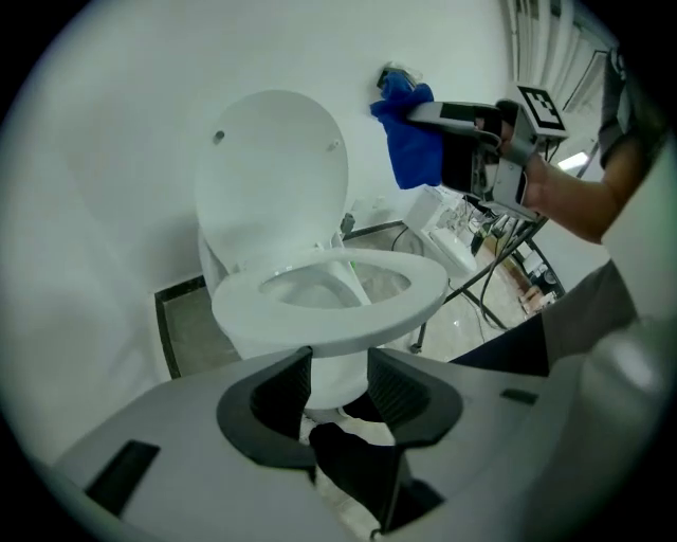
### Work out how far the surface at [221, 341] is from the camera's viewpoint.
The depth is 0.57m.

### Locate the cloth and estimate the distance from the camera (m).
[413, 143], 0.13m

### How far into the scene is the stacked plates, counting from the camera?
I can't find the stacked plates in this picture.

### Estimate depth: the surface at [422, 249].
Somewhere near 1.16m.

